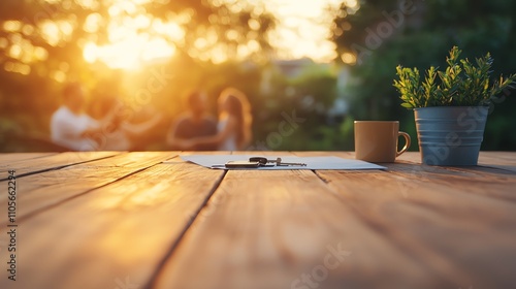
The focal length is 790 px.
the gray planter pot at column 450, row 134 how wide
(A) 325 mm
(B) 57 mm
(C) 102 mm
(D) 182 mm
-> C
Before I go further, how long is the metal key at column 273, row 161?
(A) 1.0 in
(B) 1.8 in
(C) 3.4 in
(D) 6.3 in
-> C
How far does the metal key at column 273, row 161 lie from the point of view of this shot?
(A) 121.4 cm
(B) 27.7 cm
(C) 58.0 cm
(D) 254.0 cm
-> A
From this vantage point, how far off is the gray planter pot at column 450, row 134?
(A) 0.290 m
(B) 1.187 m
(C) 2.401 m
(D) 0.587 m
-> B
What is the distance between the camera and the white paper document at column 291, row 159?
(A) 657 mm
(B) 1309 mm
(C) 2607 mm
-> B
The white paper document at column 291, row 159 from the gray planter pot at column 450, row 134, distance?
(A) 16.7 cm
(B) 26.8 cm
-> B
